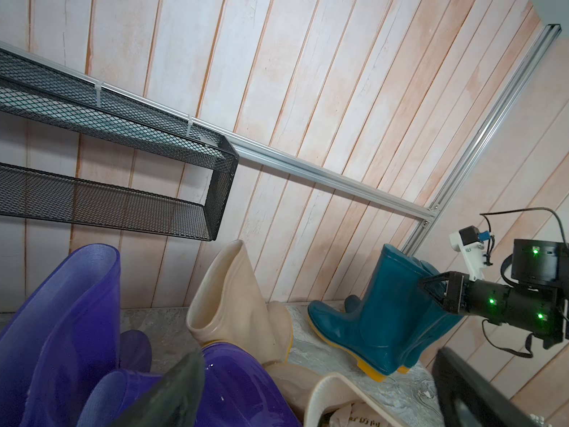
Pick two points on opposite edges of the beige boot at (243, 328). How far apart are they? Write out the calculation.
True size ≈ 17.0 cm
Edge pixels: (207, 272), (266, 363)
Size in pixels = √((266 − 207)² + (363 − 272)²) = 108 px
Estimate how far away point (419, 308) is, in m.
0.53
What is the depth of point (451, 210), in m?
0.81
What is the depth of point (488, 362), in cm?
68.4
